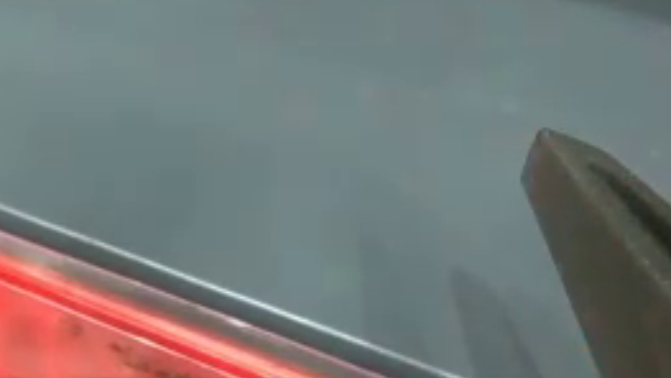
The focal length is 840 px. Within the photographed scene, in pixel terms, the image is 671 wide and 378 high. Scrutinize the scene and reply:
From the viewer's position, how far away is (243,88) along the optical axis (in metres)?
0.24

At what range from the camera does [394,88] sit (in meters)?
0.24

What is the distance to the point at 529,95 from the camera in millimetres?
252

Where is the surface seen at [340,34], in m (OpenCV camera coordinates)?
(0.001, -0.047, 0.256)

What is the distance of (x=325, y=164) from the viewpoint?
224 millimetres

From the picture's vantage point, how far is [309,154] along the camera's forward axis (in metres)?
0.23

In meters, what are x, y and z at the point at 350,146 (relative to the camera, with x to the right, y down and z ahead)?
(0.003, -0.011, 0.229)

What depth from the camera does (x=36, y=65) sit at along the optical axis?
9.05 inches

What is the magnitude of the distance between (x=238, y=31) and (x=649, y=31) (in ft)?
0.40

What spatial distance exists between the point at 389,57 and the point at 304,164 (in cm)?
5.0

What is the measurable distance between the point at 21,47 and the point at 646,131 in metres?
0.18

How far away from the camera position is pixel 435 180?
8.88 inches

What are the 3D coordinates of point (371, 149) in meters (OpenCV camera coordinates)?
(0.008, -0.011, 0.229)

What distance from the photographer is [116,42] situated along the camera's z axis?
24.0cm

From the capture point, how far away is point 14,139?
212 millimetres
